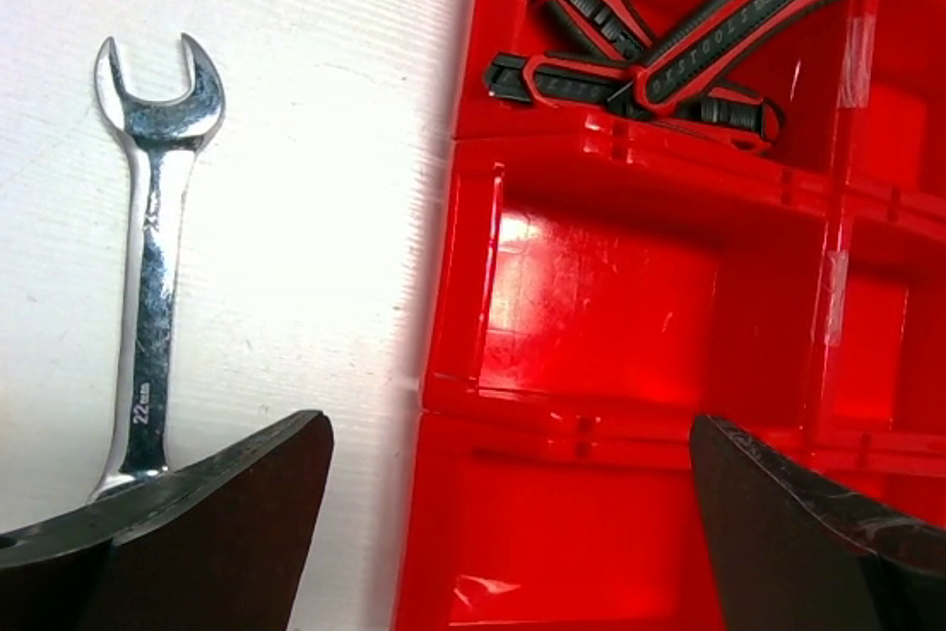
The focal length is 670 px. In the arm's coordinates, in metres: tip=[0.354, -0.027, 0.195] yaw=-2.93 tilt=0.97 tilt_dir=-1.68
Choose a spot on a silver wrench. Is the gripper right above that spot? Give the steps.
Silver wrench: pixel (161, 134)
Spot straight below the gripper: (364, 393)
Error right in the image ≈ -0.084 m
Error up in the image ≈ 0.109 m
Image right, in the arm's axes = (cos(yaw), sin(yaw)) = (cos(-2.93), sin(-2.93)) = (-0.978, -0.210)
Image up, in the arm's axes = (-sin(yaw), cos(yaw)) = (0.210, -0.978)
Move = error right · image right + error up · image up = -0.084 · (-0.978, -0.210) + 0.109 · (0.210, -0.978) = (0.105, -0.089) m
Target = tip + move = (0.354, -0.027) + (0.105, -0.089) = (0.459, -0.116) m
Distance to move = √(0.105² + (-0.089)²) = 0.138 m
Lined up (within 0.02 m)? 0.138 ≥ 0.02, so no
